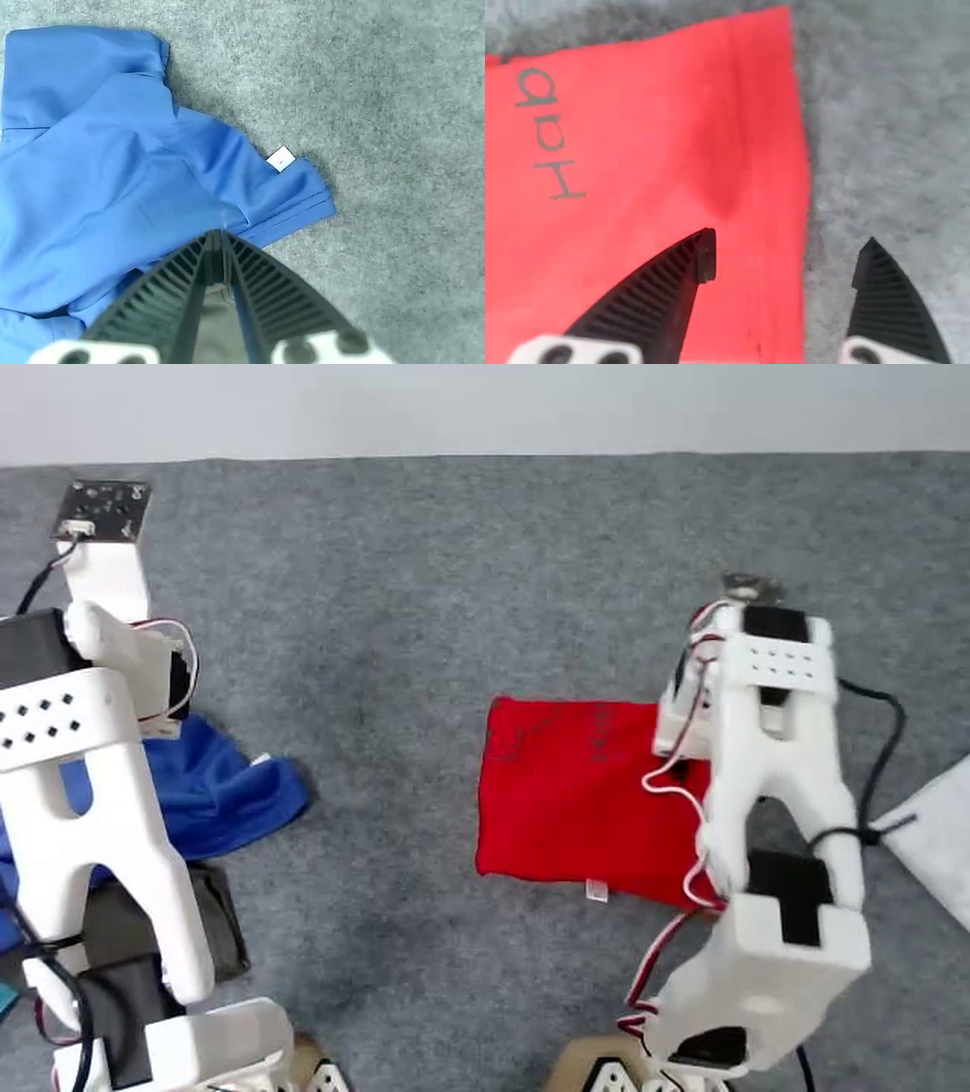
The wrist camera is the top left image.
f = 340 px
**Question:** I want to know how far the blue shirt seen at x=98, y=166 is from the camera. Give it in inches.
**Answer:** 8.5 in.

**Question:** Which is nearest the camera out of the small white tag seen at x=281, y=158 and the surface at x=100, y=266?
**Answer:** The surface at x=100, y=266.

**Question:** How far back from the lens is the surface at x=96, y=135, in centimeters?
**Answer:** 21.4 cm.

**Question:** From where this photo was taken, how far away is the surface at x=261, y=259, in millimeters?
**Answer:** 111 mm.

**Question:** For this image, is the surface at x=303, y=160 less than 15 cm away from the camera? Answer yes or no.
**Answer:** No.

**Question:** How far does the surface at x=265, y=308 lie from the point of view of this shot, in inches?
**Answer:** 3.6 in.

